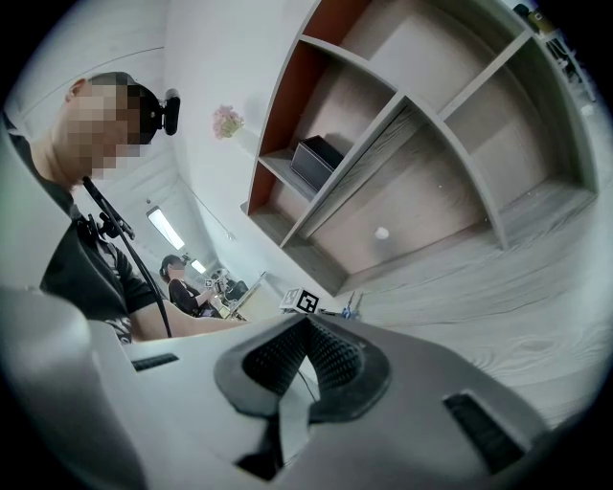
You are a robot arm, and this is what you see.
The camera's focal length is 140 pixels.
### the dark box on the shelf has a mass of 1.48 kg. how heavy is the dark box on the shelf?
the dark box has a mass of 1.48 kg.

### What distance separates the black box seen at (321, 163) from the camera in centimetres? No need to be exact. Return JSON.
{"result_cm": 31}

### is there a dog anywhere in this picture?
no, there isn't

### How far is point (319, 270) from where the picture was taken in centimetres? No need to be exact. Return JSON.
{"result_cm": 57}

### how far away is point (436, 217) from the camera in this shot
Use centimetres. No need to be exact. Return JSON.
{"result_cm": 29}

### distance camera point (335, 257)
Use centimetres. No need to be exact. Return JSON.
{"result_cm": 58}

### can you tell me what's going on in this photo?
it's a fisheye view from a gripper in a room with a mostly empty wooden shelf unit, a person in a dark shirt with a head-mounted device on the left, and another person further back.

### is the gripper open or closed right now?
it looks like the tips are closed together

